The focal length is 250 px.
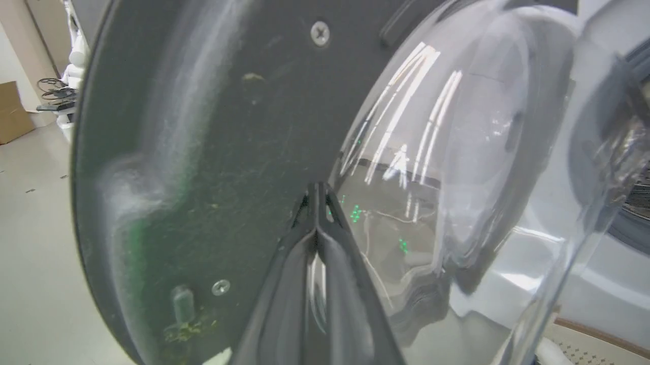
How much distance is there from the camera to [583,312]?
15.53 inches

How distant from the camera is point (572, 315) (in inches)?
15.96
